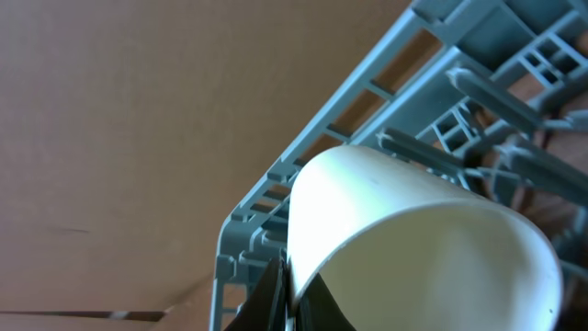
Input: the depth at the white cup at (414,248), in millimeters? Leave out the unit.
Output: 136
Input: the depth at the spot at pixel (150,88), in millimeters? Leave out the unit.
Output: 291
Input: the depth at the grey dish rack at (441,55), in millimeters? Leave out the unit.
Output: 202
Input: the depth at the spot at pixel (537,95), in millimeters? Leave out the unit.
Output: 186
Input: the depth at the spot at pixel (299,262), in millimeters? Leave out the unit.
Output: 84
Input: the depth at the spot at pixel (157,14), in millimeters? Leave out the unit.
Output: 238
